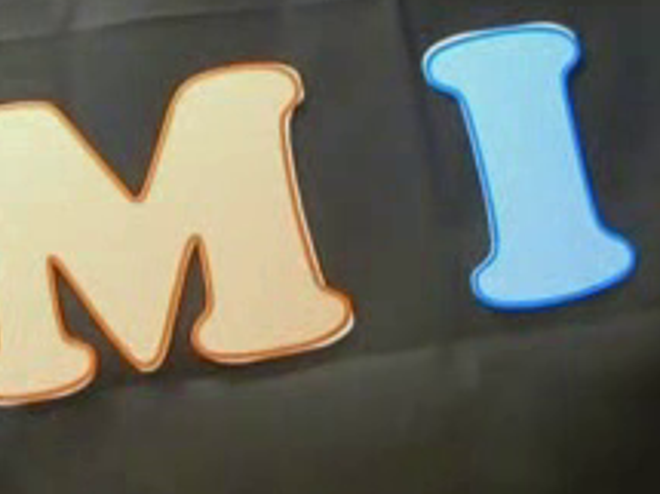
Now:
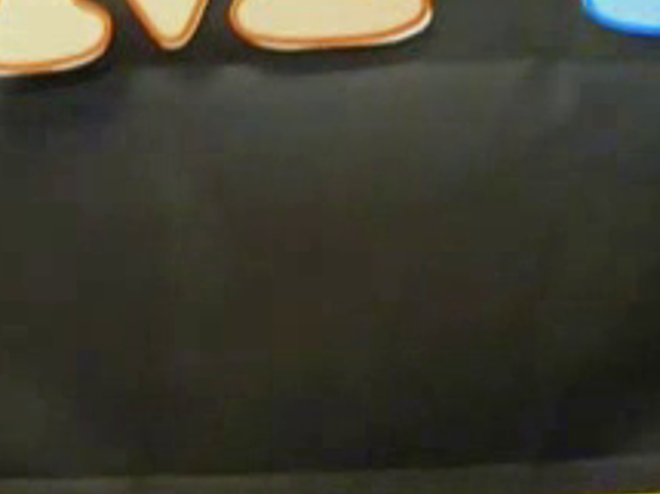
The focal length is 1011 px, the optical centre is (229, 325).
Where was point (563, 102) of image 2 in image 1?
[468, 373]
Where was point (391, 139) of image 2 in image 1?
[333, 422]
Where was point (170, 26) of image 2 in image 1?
[144, 353]
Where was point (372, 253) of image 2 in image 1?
out of view
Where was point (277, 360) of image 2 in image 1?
out of view
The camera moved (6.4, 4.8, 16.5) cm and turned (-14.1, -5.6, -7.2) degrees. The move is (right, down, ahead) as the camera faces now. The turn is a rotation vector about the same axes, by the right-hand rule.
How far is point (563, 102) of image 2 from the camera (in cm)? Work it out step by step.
In image 1: (468, 373)
Lens distortion: too large to triangulate
Depth by eye ≈ 68.9 cm
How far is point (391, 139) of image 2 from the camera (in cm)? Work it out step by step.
In image 1: (333, 422)
Lens distortion: too large to triangulate
Depth by eye ≈ 70.8 cm
